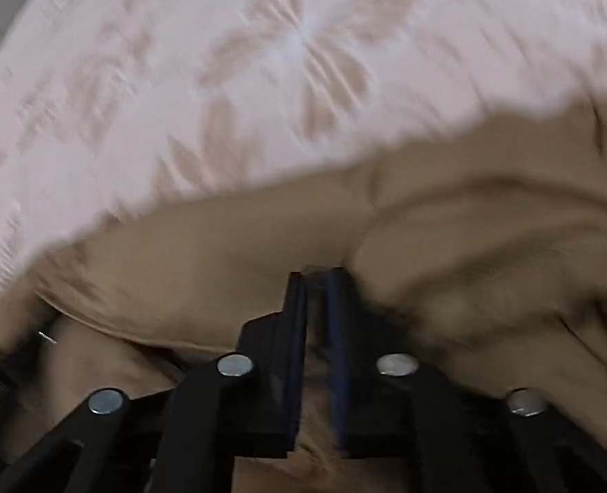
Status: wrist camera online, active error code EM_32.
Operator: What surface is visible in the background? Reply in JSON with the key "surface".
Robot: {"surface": "pale pinkish fabric with a tan floral or leaf pattern"}
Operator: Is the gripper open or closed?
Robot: The gripper is nearly closed, with just a narrow gap between its fingers.
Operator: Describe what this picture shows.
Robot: A black two-fingered gripper is over a rumpled brown piece of fabric, which lies on a pale cloth with a tan floral or leaf pattern.
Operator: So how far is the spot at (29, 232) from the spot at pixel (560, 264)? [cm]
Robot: 33.6 cm
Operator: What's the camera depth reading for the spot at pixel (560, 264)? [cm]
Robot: 9.3 cm
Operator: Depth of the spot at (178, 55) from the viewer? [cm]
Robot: 26.2 cm
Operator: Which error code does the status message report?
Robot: The status message reports error code EM_32.
